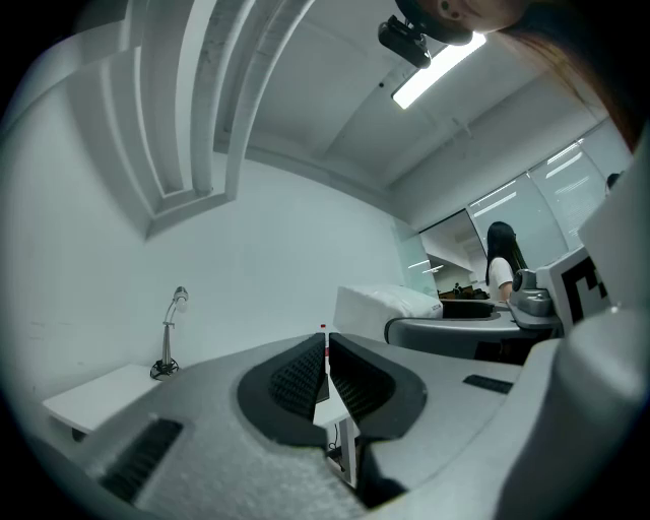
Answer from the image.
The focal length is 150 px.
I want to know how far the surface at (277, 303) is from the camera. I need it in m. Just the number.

0.934

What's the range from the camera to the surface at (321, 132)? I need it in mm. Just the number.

1763

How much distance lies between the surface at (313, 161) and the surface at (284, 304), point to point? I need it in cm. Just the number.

196.5

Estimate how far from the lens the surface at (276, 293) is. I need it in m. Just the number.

0.954

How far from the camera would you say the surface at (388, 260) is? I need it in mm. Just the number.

1761

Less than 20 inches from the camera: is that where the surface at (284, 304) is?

No

